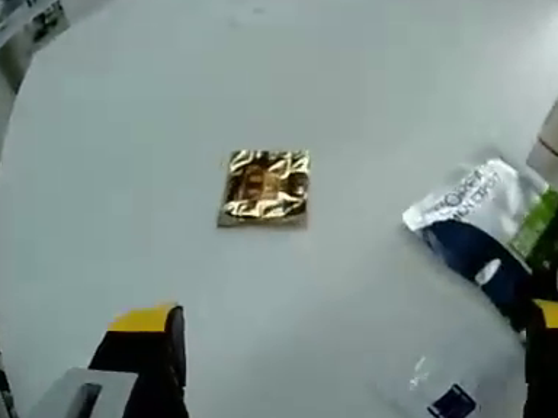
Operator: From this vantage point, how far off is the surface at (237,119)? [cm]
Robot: 26.4 cm
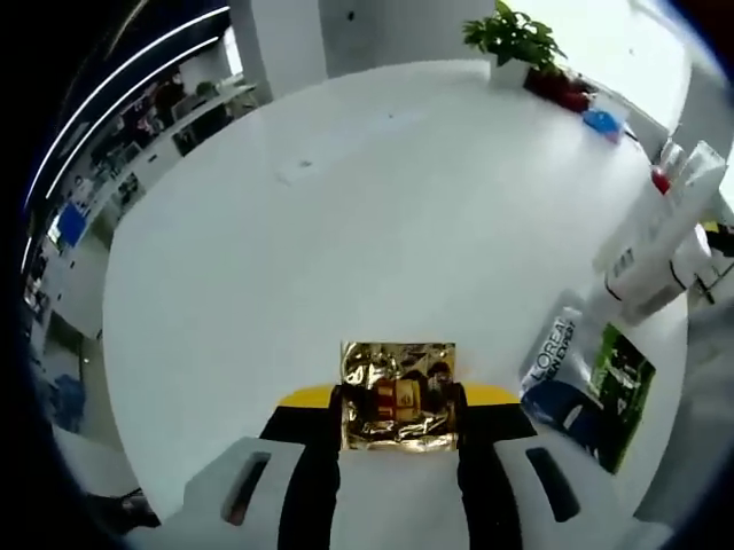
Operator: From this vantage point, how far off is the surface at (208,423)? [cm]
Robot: 13.9 cm
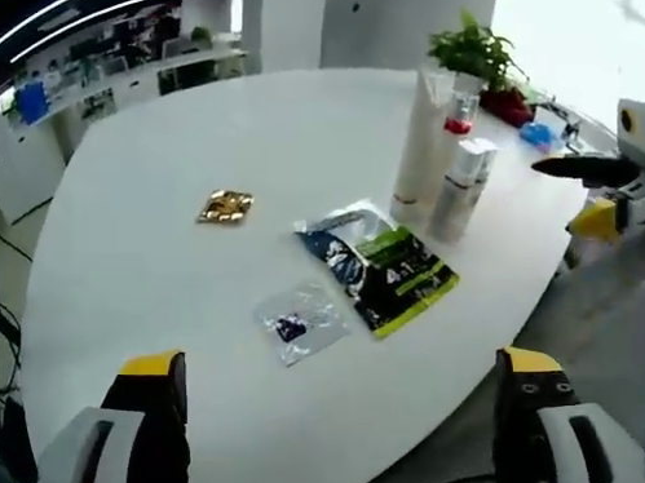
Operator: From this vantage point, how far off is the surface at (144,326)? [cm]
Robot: 21.2 cm
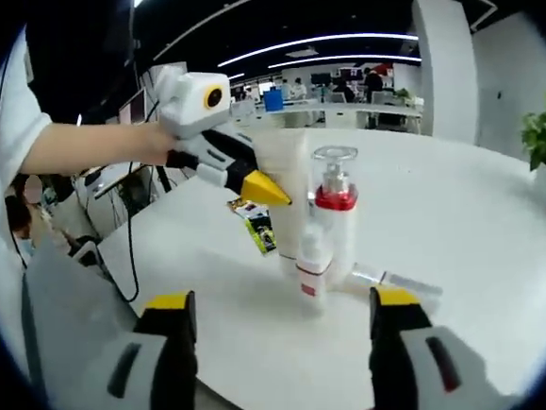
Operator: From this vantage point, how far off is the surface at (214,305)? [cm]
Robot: 23.0 cm
